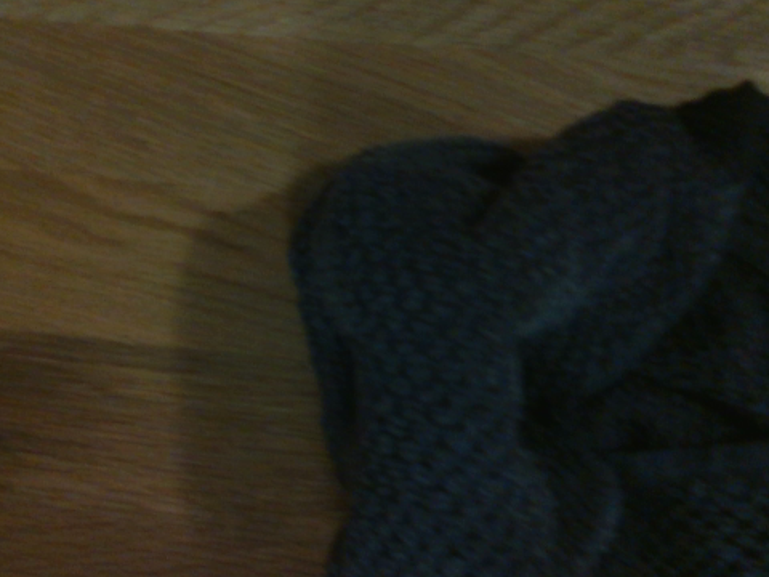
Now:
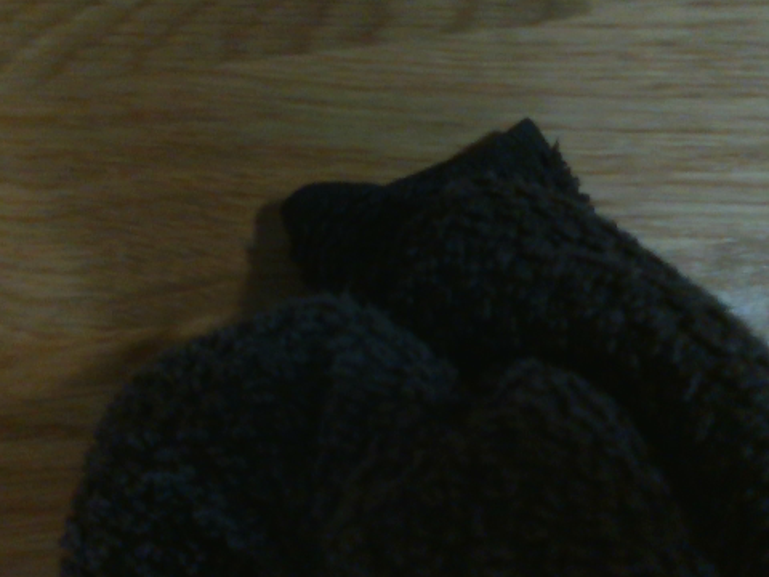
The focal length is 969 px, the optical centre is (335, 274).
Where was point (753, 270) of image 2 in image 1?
out of view
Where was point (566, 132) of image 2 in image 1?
out of view
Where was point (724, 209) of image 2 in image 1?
out of view
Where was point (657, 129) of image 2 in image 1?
out of view
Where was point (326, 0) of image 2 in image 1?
out of view
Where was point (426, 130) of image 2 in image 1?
out of view
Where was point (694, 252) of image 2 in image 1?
out of view
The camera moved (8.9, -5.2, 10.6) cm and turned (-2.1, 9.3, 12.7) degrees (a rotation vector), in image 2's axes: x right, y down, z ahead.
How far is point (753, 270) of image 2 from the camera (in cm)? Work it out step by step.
Match in image 1: out of view, so can't triangulate
Depth by eye ~ 19.5 cm
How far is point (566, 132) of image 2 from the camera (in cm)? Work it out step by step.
Match in image 1: out of view, so can't triangulate
Depth by eye ~ 19.7 cm
